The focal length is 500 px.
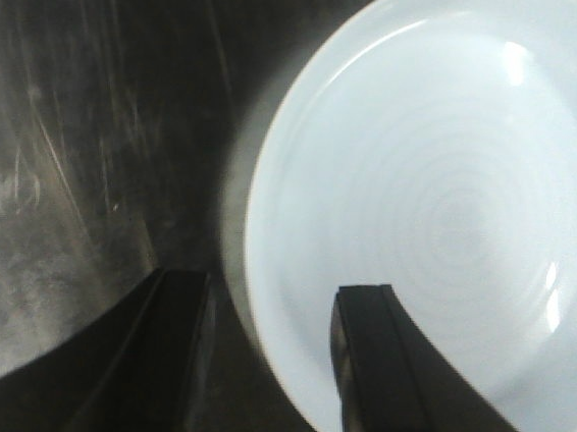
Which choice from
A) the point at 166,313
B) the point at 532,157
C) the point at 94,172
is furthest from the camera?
the point at 532,157

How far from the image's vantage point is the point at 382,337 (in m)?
0.094

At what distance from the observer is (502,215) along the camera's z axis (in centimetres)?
20.4

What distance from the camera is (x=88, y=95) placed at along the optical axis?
162 mm

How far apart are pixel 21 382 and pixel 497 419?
0.067 m

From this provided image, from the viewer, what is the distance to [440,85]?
19.5 cm

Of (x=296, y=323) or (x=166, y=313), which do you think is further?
(x=296, y=323)

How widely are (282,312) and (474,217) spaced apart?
3.38 inches

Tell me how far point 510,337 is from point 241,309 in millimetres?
113

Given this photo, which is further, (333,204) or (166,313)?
(333,204)

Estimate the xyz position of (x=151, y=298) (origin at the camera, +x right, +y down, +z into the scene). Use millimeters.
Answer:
(-27, 16, 97)

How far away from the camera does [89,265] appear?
6.55 inches

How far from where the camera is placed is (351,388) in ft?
0.284

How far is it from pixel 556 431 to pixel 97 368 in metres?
0.197

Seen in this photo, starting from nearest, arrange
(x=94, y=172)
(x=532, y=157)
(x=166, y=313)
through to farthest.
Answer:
1. (x=166, y=313)
2. (x=94, y=172)
3. (x=532, y=157)

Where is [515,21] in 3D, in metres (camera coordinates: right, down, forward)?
(0.085, -0.073, 0.190)

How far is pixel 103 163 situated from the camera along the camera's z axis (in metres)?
0.165

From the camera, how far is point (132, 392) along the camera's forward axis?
7.6 centimetres

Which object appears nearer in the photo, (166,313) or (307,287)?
(166,313)

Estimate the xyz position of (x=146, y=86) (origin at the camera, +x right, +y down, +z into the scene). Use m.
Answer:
(-0.048, -0.044, 0.168)

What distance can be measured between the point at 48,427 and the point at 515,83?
19.6 cm

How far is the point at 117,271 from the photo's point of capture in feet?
0.555

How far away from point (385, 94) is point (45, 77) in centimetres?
11.8
